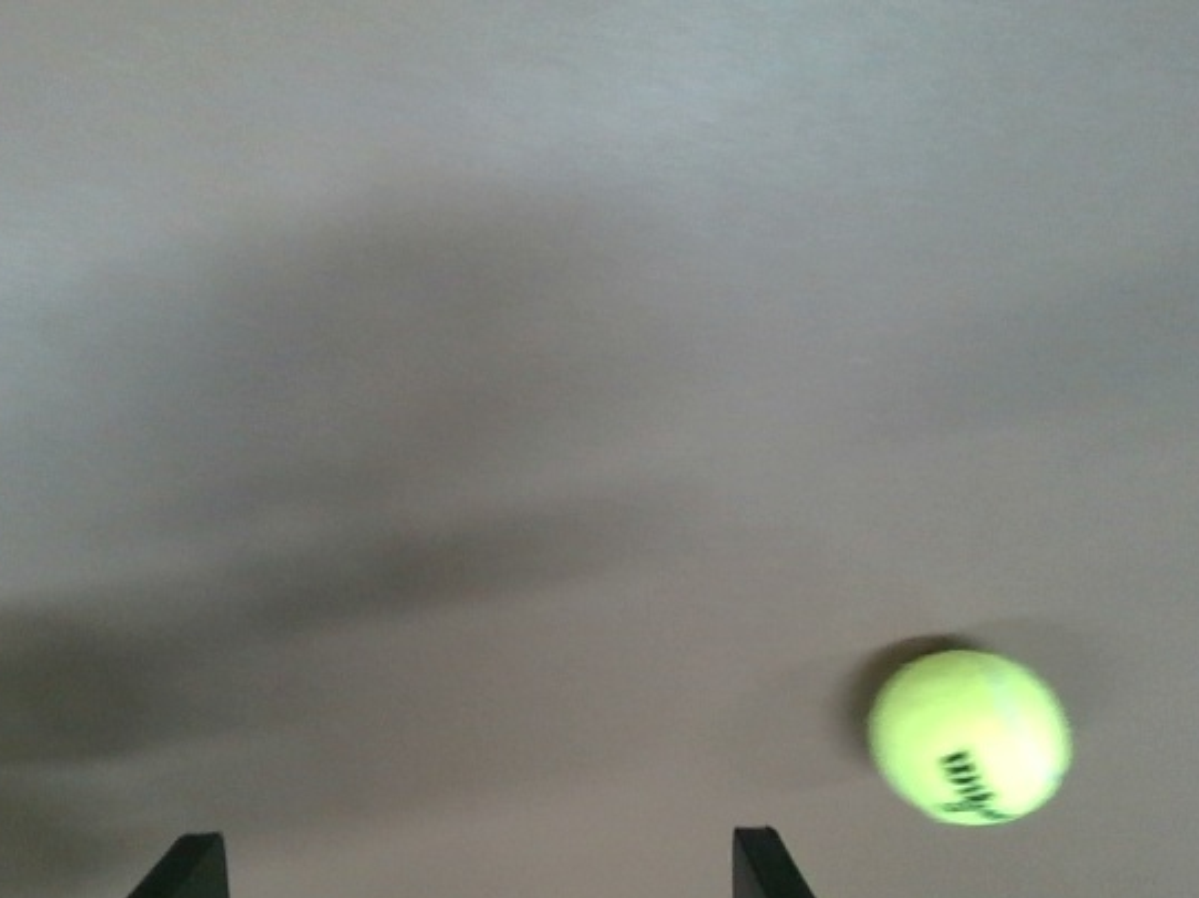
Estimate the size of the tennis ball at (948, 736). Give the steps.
Actual size ≈ 7.3 cm
Edge pixels: (868, 736), (1069, 736)
Apparent size = 1069 − 868 = 201 px
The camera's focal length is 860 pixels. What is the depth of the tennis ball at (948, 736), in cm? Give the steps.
Depth = focal length × actual size / apparent size = 860 × 7.3 / 201 = 31.2 cm
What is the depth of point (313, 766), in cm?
39.2
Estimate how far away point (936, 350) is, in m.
0.310
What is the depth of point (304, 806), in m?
0.401
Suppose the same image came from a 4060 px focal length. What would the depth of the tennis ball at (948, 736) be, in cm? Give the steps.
Depth = focal length × actual size / apparent size = 4060 × 7.3 / 201 = 147.5 cm
